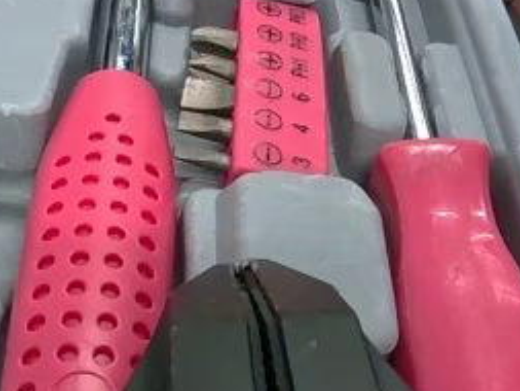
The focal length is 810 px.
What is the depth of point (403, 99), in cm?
14.1
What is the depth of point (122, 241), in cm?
10.7
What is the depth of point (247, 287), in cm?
9.6
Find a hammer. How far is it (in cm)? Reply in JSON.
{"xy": [89, 262], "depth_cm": 10.4}
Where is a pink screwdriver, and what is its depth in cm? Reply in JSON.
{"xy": [484, 344], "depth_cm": 10.4}
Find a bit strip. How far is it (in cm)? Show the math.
Pixel: (249, 87)
Endpoints: (183, 91), (325, 82)
Span in pixels = sqrt((325 - 183)^2 + (91 - 82)^2) = 142 px
Actual span: about 2.4 cm
Depth = focal length * actual span / span in pixels = 810 * 2.4 / 142 = 13.7 cm
